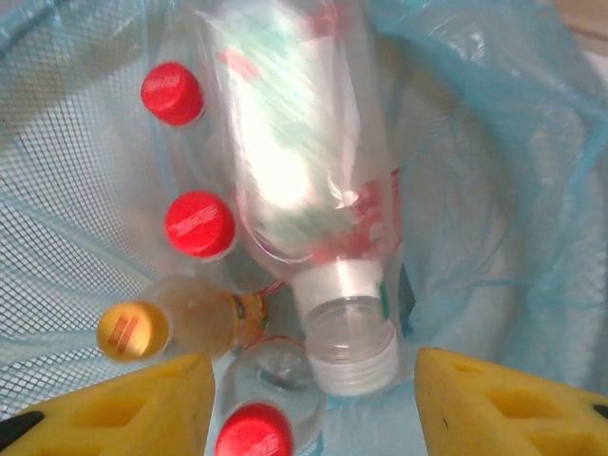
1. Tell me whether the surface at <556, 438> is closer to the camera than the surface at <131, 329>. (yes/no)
yes
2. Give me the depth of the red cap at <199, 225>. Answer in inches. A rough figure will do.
about 7 inches
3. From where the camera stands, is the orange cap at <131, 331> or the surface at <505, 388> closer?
the surface at <505, 388>
